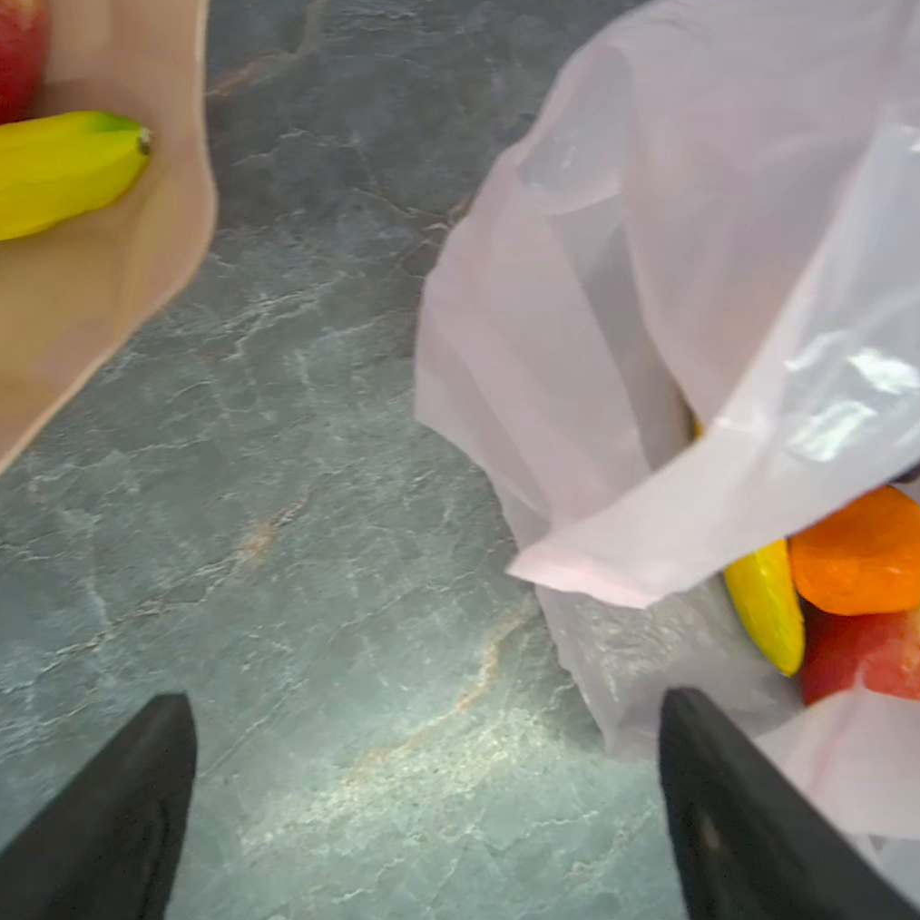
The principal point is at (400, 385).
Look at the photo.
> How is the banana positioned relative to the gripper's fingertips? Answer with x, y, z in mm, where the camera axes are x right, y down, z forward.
(157, 44, 179)
